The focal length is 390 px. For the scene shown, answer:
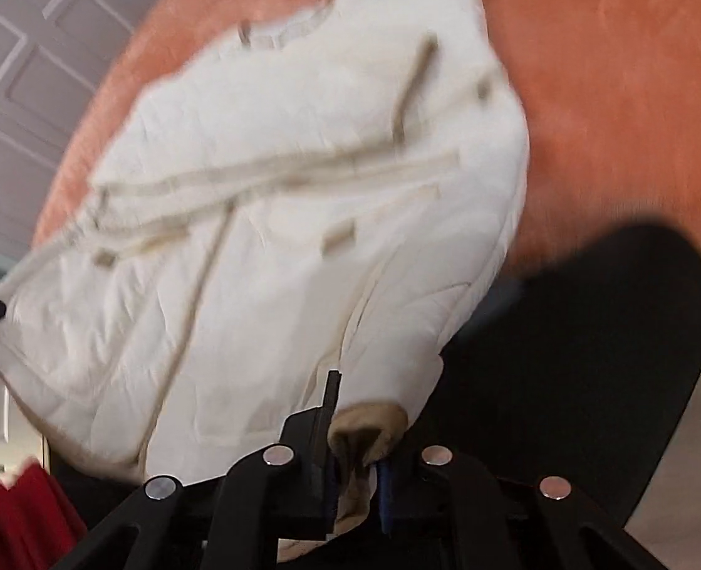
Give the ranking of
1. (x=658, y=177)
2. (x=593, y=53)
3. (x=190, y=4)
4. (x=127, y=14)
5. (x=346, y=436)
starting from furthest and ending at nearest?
(x=127, y=14)
(x=190, y=4)
(x=593, y=53)
(x=658, y=177)
(x=346, y=436)

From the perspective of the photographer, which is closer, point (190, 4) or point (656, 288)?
point (656, 288)

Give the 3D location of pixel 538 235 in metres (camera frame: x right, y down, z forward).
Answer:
(0.126, -0.033, 0.236)

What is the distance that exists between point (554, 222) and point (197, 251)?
0.861 feet

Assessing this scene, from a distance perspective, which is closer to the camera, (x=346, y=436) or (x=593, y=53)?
(x=346, y=436)

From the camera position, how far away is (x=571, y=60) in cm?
26.0

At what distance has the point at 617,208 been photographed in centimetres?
21.8

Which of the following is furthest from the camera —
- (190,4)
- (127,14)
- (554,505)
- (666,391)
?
(127,14)

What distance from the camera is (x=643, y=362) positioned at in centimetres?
16.2

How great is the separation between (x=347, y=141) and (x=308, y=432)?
0.647ft

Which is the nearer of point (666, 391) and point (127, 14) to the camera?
point (666, 391)

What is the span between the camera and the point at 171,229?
32.1 centimetres

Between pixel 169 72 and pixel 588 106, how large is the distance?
662mm

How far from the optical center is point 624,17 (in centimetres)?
24.6

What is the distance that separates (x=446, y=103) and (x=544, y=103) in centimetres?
9.8

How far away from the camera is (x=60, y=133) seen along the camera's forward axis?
1.114 meters

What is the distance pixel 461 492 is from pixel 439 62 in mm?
283

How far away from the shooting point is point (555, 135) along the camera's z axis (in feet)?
0.816

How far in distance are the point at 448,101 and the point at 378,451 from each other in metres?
0.230

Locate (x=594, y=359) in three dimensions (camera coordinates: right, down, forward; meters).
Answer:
(0.131, 0.040, 0.175)

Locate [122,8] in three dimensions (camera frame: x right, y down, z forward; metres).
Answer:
(-1.094, -1.306, 1.237)

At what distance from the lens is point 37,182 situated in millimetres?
1053

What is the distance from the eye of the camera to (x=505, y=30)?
11.75 inches
